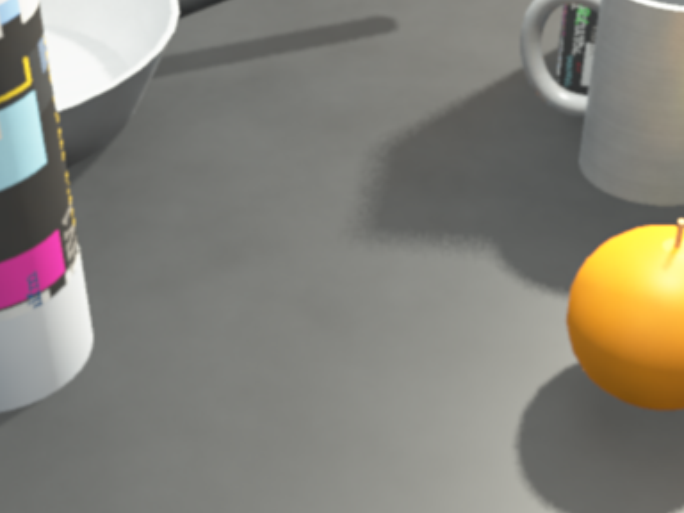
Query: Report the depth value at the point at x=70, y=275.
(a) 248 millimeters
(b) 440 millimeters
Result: b
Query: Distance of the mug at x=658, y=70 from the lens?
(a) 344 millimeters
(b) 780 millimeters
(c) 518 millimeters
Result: c
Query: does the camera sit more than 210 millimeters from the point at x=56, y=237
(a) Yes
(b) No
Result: a
